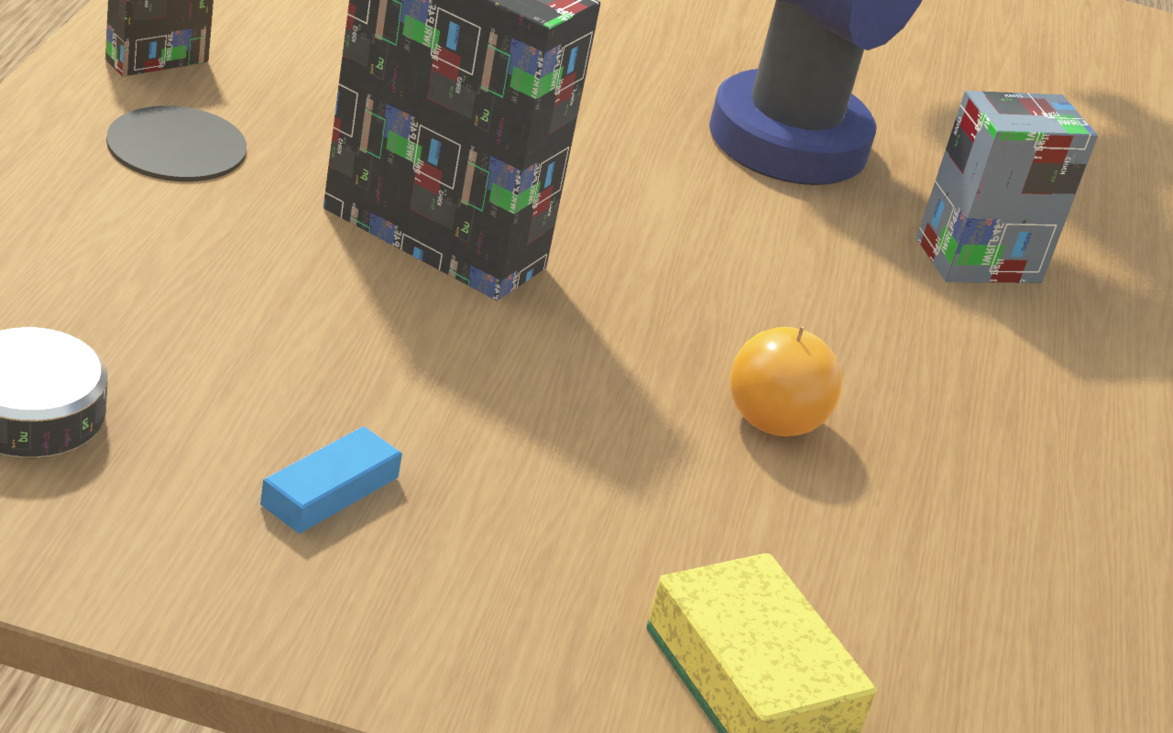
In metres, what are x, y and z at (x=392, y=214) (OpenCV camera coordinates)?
(-0.131, -0.102, 1.352)

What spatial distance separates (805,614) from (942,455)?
248mm

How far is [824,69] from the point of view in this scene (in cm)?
150.6

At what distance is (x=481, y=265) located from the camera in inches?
52.25

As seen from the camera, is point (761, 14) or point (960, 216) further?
point (761, 14)

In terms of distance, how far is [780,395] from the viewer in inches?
48.39

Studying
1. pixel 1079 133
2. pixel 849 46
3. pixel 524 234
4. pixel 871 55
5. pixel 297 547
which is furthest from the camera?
pixel 871 55

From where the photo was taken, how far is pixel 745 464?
1240mm

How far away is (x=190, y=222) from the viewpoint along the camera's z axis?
1.343 metres

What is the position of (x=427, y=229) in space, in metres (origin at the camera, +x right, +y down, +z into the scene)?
(-0.106, -0.091, 1.340)

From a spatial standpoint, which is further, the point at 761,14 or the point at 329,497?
the point at 761,14

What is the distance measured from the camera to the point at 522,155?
1269mm

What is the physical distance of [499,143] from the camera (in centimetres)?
127.5

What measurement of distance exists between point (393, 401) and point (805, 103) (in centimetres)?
46.8

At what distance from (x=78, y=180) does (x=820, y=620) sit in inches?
23.93

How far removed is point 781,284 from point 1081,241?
0.280 metres

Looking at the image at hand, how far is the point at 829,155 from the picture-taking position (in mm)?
1523
